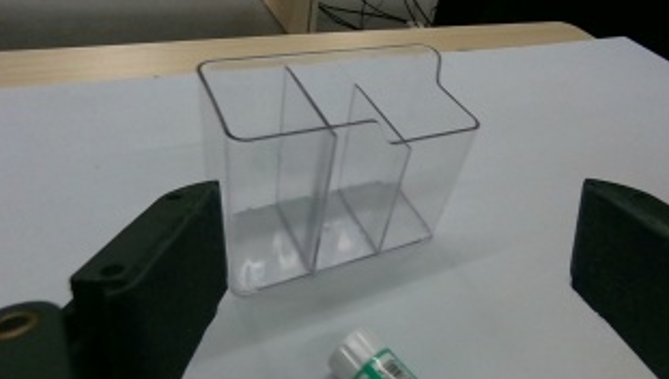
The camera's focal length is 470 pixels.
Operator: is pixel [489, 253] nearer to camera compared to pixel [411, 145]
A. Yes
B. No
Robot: B.
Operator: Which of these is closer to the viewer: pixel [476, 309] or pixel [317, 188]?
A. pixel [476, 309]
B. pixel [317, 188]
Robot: B.
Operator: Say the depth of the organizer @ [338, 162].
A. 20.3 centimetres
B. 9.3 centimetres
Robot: A.
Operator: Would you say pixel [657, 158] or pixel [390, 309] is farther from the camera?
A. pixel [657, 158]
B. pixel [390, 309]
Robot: A.
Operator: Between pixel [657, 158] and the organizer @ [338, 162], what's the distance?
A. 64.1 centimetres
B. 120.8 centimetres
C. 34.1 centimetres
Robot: C.
